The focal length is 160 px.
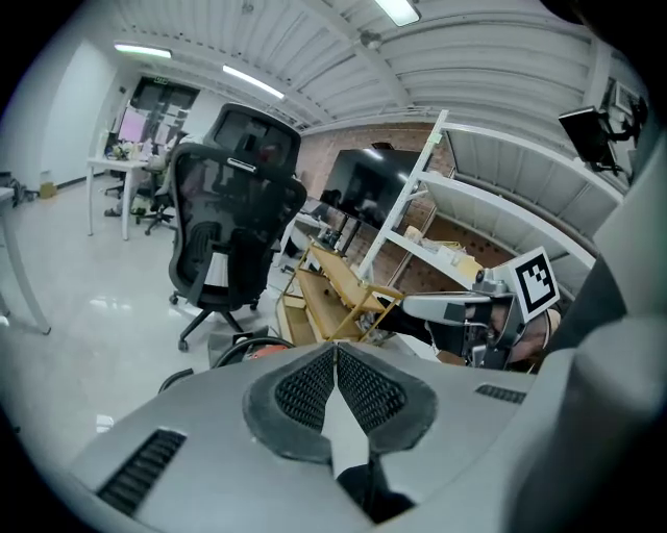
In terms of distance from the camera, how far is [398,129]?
1.618 meters

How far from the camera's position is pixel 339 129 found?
2.520 m

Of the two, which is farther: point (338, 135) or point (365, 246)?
point (338, 135)

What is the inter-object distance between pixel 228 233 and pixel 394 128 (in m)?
2.419

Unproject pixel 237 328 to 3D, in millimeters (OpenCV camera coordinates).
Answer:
(-624, 399, 864)

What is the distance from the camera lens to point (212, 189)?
0.427 metres

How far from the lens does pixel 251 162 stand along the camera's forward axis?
40.7 centimetres

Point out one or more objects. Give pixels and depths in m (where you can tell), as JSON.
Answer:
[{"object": "hose", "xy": [242, 345], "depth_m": 0.509}, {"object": "red vacuum cleaner", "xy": [265, 351]}]

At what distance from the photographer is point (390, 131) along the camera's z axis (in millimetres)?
1714

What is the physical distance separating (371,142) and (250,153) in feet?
7.452

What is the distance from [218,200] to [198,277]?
34.4 centimetres

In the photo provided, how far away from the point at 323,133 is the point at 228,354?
4.062m

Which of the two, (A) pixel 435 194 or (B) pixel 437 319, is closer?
(B) pixel 437 319

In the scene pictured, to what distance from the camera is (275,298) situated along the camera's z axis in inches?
57.30

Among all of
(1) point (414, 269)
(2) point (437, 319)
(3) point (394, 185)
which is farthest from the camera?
(1) point (414, 269)

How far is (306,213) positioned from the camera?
2.076 meters

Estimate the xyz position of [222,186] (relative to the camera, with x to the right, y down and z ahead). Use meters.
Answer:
(-0.383, -0.269, 0.432)

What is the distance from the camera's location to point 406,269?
1476 millimetres
